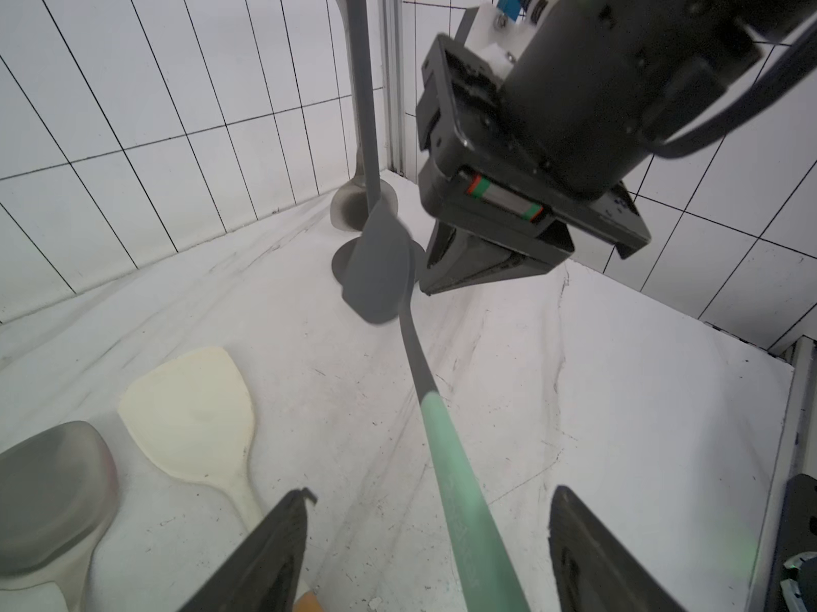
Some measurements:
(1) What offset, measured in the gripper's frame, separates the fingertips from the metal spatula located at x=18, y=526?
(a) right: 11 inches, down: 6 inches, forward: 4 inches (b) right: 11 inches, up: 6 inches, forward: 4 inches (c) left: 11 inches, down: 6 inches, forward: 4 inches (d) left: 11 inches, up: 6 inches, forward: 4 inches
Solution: (c)
